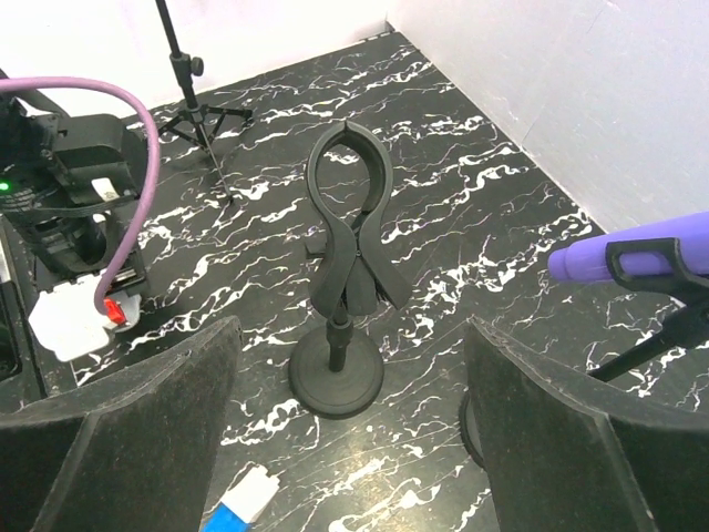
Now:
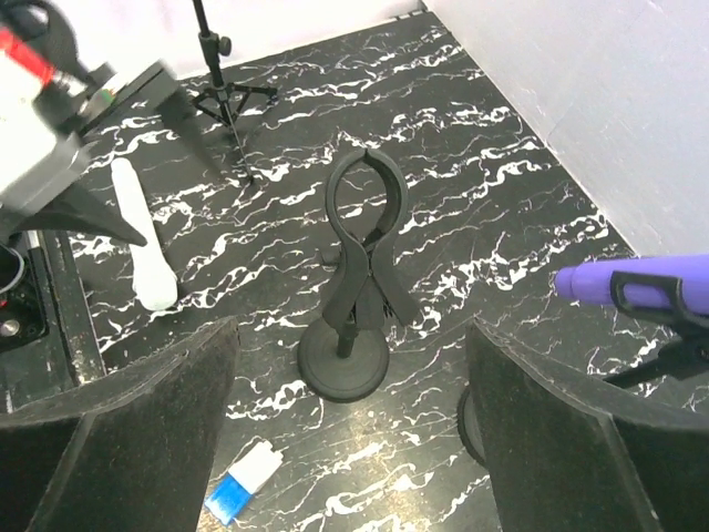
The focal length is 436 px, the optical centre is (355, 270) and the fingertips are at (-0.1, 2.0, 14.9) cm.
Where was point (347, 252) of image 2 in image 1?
[333, 233]
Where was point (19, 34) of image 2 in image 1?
out of view
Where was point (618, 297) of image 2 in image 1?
[615, 269]
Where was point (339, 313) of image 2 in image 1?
[329, 298]
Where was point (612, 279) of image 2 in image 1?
[606, 251]
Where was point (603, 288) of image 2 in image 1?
[598, 264]
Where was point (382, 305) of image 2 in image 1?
[374, 287]
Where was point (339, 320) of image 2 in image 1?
[329, 306]
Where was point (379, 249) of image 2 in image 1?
[366, 228]
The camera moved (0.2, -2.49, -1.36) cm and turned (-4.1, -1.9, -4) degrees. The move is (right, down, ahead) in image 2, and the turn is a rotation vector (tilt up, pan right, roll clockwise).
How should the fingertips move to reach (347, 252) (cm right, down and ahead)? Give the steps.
Match in image 1: (333, 233)
Lens distortion: small
With the camera's turn undone = (333, 233) rotated by (4.1, 1.9, 4) degrees = (351, 200)
Parallax in y = 200 - 252 = -52 px
Pixels from centre = 200 - 270 = -70 px
Depth = (focal length × move down - pixels from centre × move ahead) / parallax = (436 × (-2.49) - (-70) × (-1.36)) / (-52) = (-1085.64 - 95.2) / (-52) = -1180.84 / (-52) = 22.7 cm
Right of the camera = (x - centre x) × depth / focal length = (347 - 355) × 22.7 / 436 = -0.4 cm
Down from the camera = (y - centre y) × depth / focal length = (252 - 270) × 22.7 / 436 = -0.9 cm
Offset = (right, down, depth) - fingertips = (-0.4, -0.9, 22.7) - (-0.1, 2.0, 14.9) = (-0.3, -2.9, 7.8) cm
Between the fingers? no
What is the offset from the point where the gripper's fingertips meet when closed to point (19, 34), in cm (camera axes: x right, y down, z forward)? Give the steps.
Match in image 1: out of view, so can't triangulate
Depth by eye ≈ 22.9 cm
Right of the camera ≈ -17.9 cm
Down from the camera ≈ -12.5 cm
Offset = (right, down, depth) - fingertips = (-17.9, -12.5, 22.9) - (-0.1, 2.0, 14.9) = (-17.8, -14.5, 8.0) cm
Between the fingers? no
